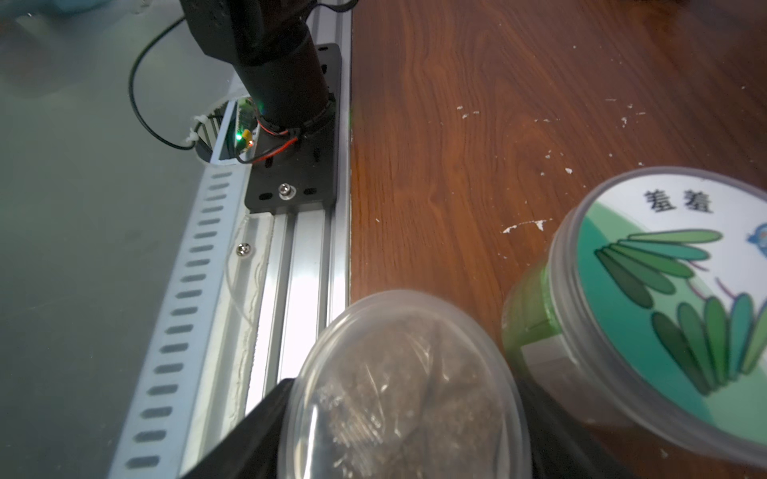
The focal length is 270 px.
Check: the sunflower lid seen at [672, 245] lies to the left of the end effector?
No
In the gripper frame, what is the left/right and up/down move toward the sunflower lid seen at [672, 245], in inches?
Right by 3.5 in / up by 1.9 in
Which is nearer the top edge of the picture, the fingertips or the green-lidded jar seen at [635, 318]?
The green-lidded jar seen at [635, 318]
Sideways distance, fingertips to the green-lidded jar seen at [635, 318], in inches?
Right by 2.8 in
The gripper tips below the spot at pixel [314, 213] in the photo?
Yes
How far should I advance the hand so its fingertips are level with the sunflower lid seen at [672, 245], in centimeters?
1.6 cm
